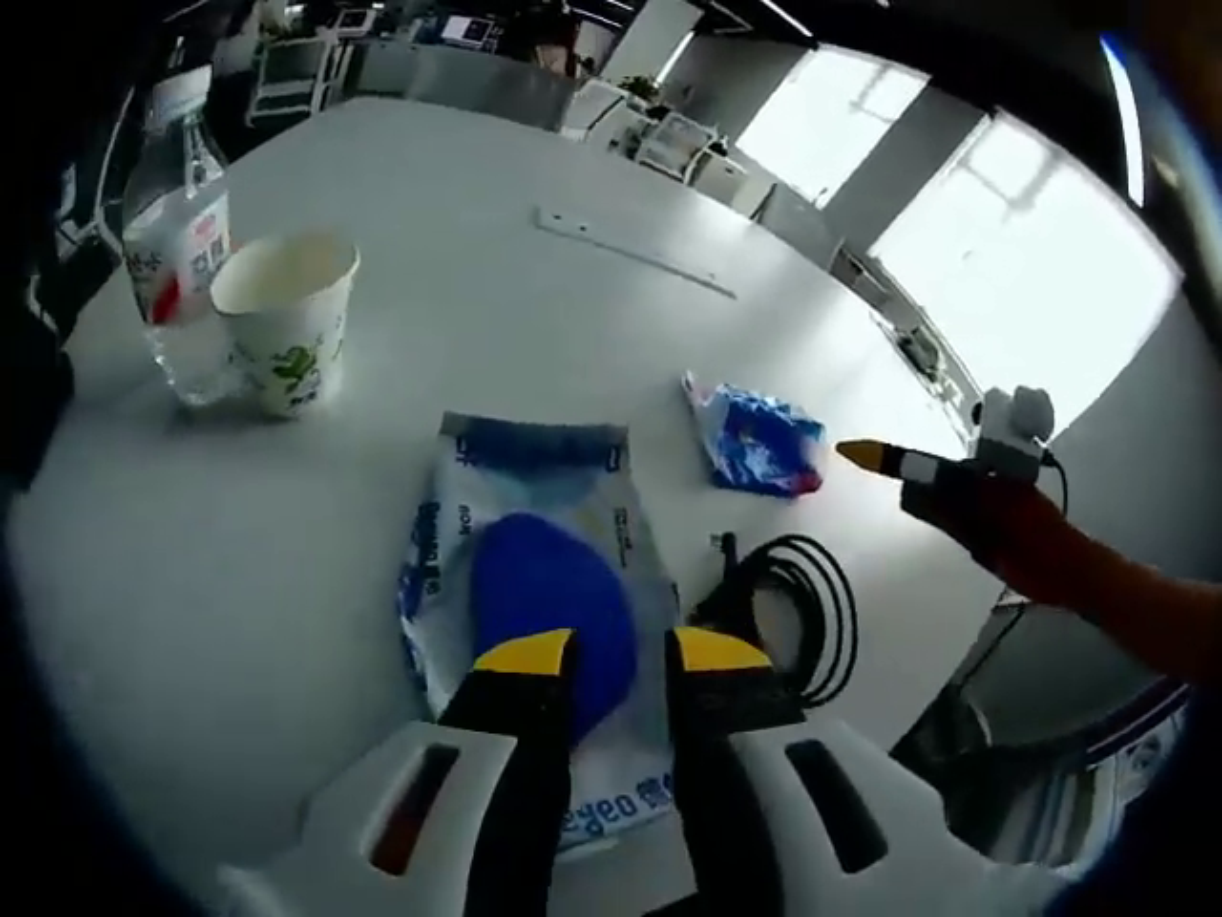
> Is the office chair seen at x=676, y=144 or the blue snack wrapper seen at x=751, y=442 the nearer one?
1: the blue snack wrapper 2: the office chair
1
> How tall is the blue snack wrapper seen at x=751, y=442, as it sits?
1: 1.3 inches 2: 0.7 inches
1
